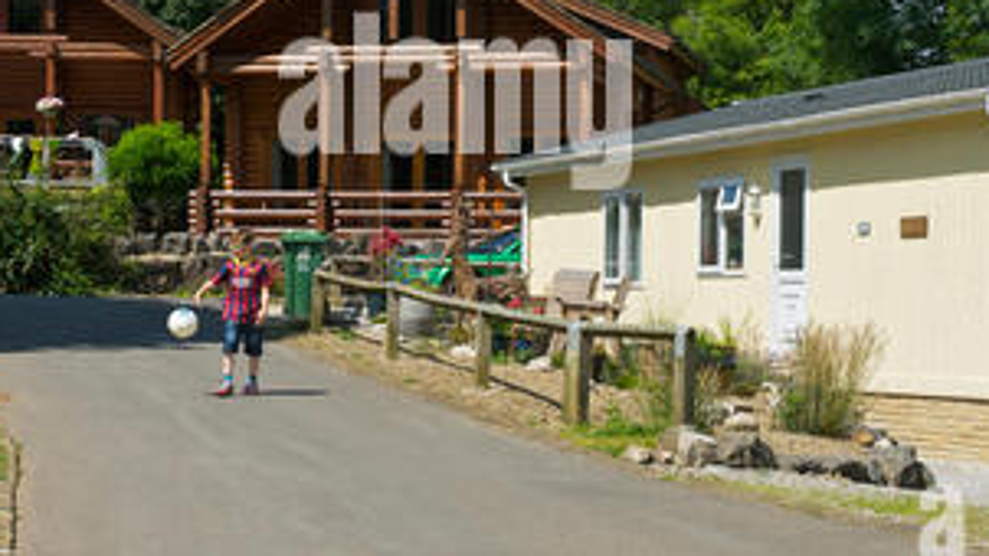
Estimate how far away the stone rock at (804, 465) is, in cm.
1236.7
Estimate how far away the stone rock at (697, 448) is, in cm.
1223.0
